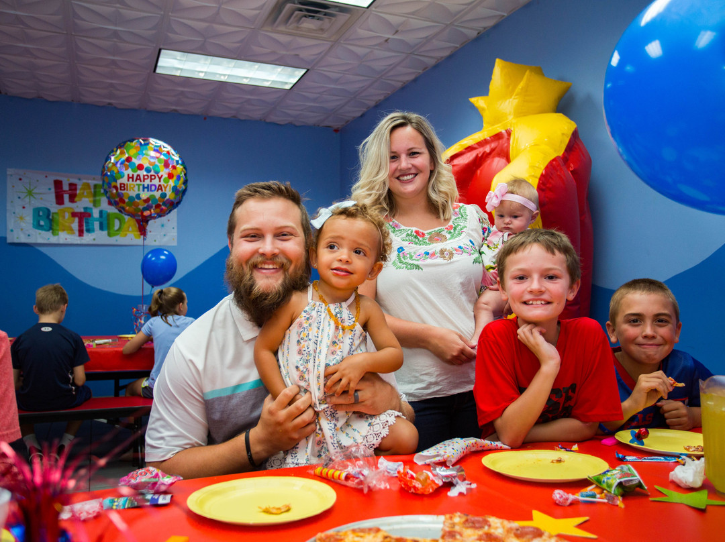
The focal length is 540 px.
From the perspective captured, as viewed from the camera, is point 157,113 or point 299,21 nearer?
point 299,21

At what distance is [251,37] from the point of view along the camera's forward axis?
477 cm

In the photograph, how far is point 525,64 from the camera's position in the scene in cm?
425

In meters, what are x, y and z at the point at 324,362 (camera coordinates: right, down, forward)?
(-0.10, 0.25, 1.49)

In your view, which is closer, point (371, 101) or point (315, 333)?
point (315, 333)

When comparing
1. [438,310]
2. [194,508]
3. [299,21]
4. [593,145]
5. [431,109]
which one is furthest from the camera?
[431,109]

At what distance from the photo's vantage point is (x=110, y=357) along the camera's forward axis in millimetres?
4465

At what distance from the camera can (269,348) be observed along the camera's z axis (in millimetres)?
1490

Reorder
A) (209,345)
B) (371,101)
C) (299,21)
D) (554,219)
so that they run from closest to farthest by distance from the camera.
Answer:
(209,345) < (554,219) < (299,21) < (371,101)

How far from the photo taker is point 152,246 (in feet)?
22.2

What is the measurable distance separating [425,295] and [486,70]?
3400 mm

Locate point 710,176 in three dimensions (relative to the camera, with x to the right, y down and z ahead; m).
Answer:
(0.63, -0.17, 0.98)

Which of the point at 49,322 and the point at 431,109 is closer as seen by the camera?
the point at 49,322

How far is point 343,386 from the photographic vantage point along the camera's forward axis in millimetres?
1456

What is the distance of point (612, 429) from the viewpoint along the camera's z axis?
1560mm

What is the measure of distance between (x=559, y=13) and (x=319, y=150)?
4270 millimetres

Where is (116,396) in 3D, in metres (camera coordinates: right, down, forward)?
(-2.23, 1.14, 4.91)

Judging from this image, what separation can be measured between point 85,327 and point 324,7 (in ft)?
15.0

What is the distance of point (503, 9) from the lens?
14.3 ft

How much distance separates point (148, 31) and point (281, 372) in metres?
4.23

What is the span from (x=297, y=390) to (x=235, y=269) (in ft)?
1.35

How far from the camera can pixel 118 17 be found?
4.39 meters

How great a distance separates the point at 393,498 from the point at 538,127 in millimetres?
2814
